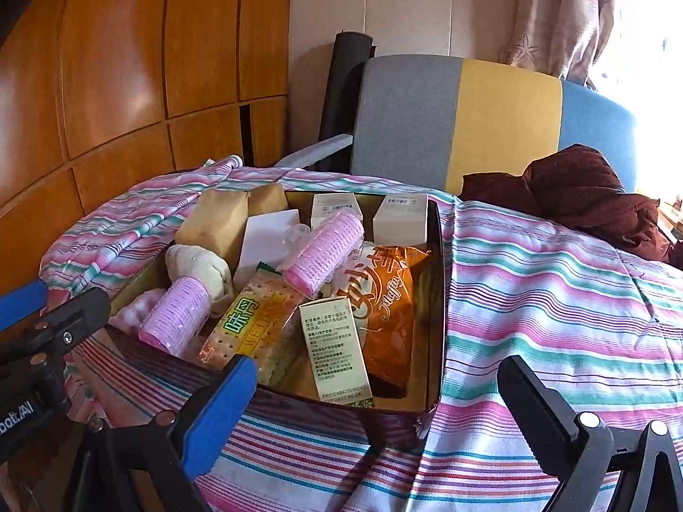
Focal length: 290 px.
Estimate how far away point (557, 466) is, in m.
0.056
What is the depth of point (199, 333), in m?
0.186
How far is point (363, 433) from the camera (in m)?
0.148
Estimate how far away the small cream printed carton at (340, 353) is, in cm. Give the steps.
True size ~ 3.0 cm
Edges: (309, 361), (361, 349)
Apparent size = sqrt((361 - 309)**2 + (361 - 349)**2) = 53 px
Depth = focal length * true size / apparent size = 290 * 3.0 / 53 = 16.4 cm
